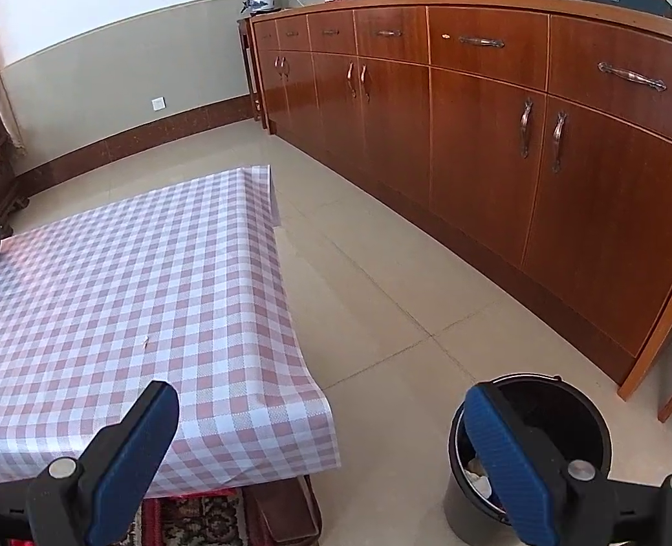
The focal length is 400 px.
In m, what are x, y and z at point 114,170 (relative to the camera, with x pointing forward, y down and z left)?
(2.297, -0.692, 1.476)

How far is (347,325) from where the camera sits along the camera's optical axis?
3.285 feet

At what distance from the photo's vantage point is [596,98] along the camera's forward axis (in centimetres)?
57.2

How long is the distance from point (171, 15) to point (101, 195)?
4.398 ft

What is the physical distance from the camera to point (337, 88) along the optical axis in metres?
1.444

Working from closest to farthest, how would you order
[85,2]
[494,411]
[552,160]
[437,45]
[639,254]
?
[494,411], [639,254], [552,160], [437,45], [85,2]

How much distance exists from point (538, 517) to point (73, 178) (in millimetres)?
3086

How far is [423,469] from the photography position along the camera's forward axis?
2.200 feet

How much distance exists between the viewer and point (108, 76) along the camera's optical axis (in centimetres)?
214.1

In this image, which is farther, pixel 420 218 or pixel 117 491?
pixel 420 218

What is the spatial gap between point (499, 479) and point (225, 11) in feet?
9.788

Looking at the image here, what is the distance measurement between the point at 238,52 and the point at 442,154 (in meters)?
2.128

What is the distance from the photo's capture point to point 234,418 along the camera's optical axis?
29.1 centimetres

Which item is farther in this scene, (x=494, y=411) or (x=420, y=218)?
(x=420, y=218)

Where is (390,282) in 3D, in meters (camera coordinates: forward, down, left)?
(1.125, 0.027, -0.157)

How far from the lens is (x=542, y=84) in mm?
672

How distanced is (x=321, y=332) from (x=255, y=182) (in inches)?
17.78

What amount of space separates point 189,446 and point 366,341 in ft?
2.266

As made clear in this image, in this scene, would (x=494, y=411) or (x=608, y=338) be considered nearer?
(x=494, y=411)

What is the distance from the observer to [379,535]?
574 mm

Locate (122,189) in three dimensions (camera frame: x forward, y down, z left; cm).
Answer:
(197.4, -47.2, 119.7)

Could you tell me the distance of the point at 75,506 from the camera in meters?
0.059

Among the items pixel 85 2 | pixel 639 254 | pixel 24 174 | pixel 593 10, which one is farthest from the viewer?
pixel 24 174
